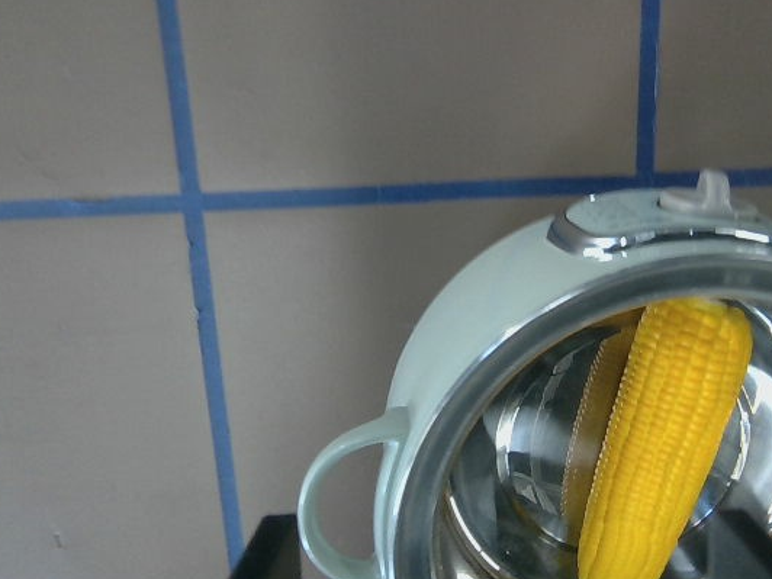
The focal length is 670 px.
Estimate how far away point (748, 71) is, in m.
0.348
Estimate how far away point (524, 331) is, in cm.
23.4
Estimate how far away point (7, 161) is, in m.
0.339
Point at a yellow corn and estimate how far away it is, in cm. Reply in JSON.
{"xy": [692, 344], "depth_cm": 28.3}
